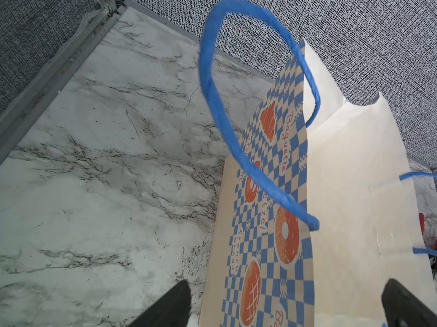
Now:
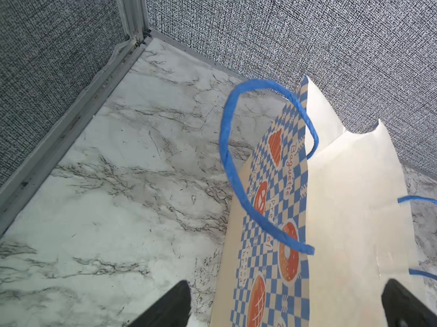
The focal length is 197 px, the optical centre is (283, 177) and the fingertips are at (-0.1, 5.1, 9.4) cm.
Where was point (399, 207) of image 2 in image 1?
[401, 185]
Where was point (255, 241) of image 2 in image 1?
[248, 225]
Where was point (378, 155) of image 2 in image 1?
[378, 132]
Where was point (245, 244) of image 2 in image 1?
[237, 229]
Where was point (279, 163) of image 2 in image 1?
[273, 137]
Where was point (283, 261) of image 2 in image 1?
[280, 243]
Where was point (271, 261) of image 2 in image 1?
[267, 244]
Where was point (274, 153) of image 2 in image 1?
[266, 128]
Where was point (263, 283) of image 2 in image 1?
[258, 268]
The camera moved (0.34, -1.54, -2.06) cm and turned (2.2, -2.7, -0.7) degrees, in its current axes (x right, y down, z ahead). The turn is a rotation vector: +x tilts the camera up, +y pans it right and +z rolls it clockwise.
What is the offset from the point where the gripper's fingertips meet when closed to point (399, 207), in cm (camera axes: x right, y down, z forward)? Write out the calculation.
Match in image 1: (401, 185)
Lens distortion: small
Corrected for the turn = (401, 185) rotated by (-2.2, 2.7, 0.7) degrees = (414, 194)
Disparity in x = 414 - 399 = 15 px
Pixels from centre = 414 - 283 = 131 px
Depth = (focal length · move right - pixels from centre · move ahead) / disparity = (197 · 0.34 - 131 · (-2.06)) / 15 = (66.98 - (-269.86)) / 15 = 336.84 / 15 = 22.5 cm
Right of the camera ≈ 13.3 cm
Down from the camera ≈ 3.2 cm
From the fingertips = (right, down, depth) - fingertips = (13.3, 3.2, 22.5) - (-0.1, 5.1, 9.4) = (13.4, -1.9, 13.1) cm
Between the fingers? no
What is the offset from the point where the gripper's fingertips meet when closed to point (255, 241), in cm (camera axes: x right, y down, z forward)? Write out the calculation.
Match in image 1: (248, 225)
Lens distortion: small
Corrected for the turn = (248, 225) rotated by (-2.2, 2.7, 0.7) degrees = (257, 232)
Disparity in y = 232 - 241 = -9 px, too small to triangulate
Depth by eye ≈ 24.3 cm
Right of the camera ≈ -3.5 cm
Down from the camera ≈ 7.4 cm
From the fingertips = (right, down, depth) - fingertips = (-3.5, 7.4, 24.3) - (-0.1, 5.1, 9.4) = (-3.4, 2.3, 14.9) cm
Between the fingers? no
